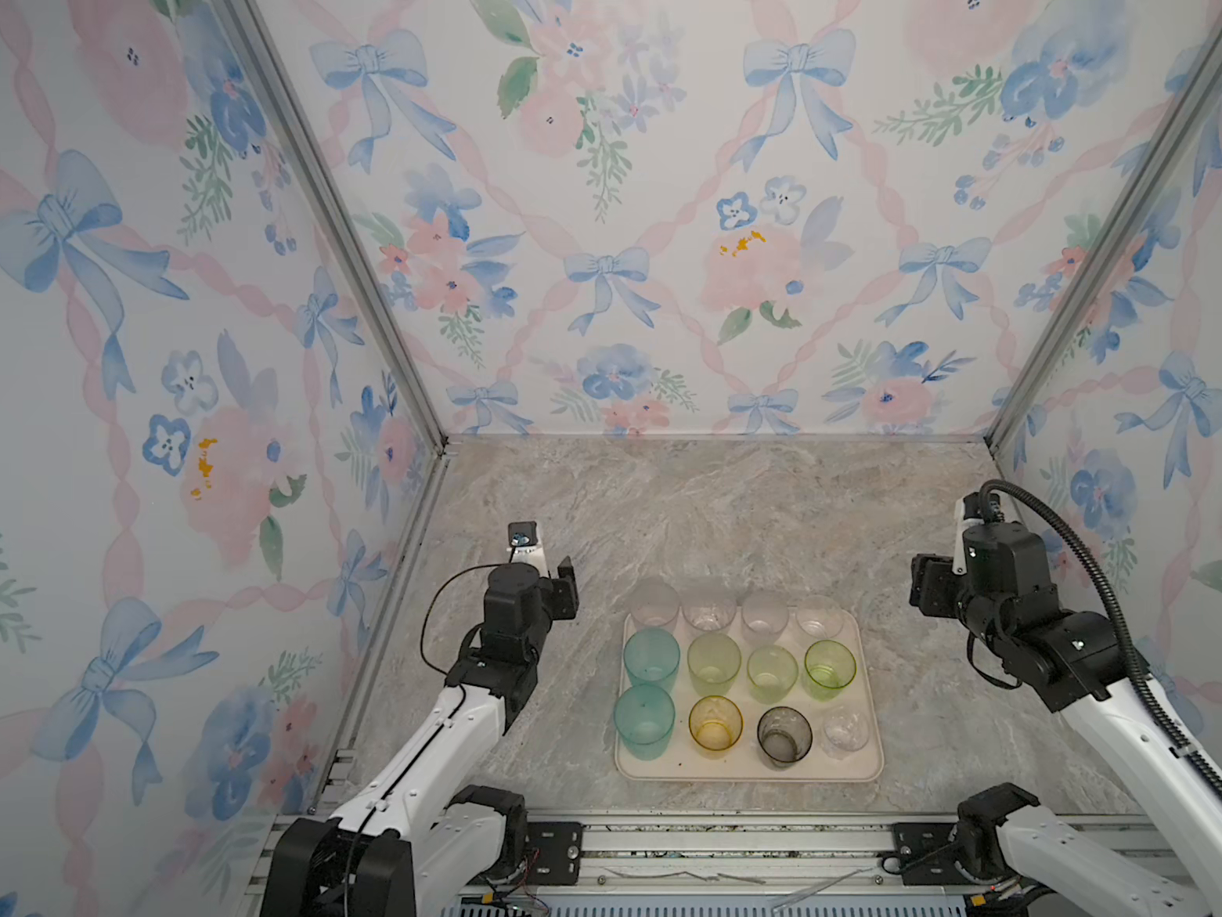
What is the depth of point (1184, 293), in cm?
82.2
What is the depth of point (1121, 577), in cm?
93.0
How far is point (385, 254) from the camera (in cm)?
96.6
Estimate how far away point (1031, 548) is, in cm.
53.4
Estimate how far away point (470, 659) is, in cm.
63.7
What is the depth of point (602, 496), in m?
1.15
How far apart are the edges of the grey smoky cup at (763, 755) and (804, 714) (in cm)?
10.1
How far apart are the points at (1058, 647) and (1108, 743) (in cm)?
7.9
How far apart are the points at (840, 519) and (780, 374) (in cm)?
31.3
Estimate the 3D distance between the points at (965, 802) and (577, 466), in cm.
86.4
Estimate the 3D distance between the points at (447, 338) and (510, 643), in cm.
69.1
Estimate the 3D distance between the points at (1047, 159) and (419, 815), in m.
1.14
